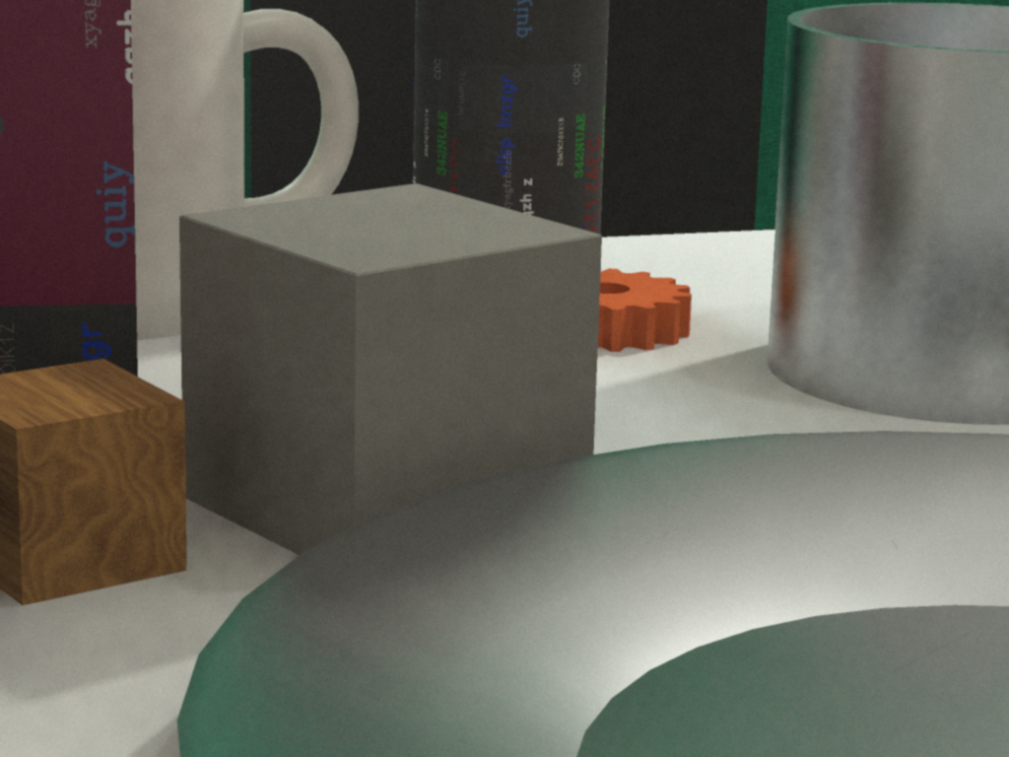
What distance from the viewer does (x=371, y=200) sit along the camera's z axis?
465 mm

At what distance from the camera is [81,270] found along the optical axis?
1.479 ft

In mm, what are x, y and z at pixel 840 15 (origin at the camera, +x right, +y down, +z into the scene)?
(84, -90, 575)

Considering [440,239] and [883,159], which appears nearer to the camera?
[440,239]

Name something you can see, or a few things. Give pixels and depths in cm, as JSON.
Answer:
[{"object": "block", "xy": [89, 481], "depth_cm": 40.9}]

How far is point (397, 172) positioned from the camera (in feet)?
8.223

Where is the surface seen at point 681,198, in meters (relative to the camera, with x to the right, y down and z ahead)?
(0.209, -0.213, 2.735)

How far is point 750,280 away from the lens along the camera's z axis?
65.5cm

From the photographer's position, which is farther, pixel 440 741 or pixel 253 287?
pixel 253 287

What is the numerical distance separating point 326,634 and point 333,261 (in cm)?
8.2

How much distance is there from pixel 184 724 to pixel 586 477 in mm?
129

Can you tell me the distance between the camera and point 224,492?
45.1cm

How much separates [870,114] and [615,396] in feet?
0.287

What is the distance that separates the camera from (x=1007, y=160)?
0.510 m

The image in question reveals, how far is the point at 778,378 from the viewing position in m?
0.558

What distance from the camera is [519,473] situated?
0.426 meters

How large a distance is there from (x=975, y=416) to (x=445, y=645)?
201 millimetres

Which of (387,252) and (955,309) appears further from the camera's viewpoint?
(955,309)
